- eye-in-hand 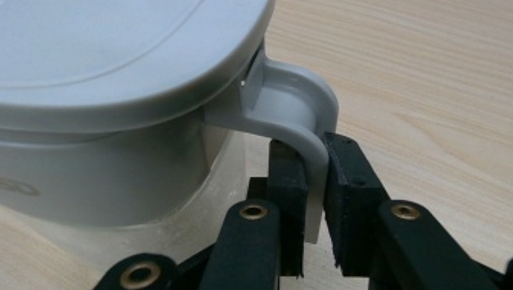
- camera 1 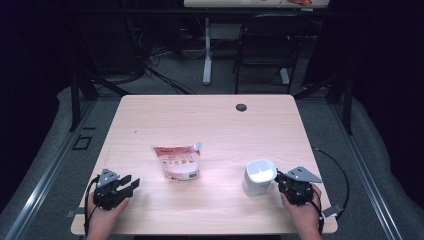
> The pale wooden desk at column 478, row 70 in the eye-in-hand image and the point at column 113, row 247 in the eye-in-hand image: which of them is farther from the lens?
The pale wooden desk at column 478, row 70 in the eye-in-hand image
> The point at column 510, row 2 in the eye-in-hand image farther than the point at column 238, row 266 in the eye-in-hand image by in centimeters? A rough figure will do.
23 cm
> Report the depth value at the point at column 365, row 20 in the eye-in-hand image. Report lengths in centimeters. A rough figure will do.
26 cm
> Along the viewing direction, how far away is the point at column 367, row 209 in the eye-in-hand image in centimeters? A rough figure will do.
7 cm
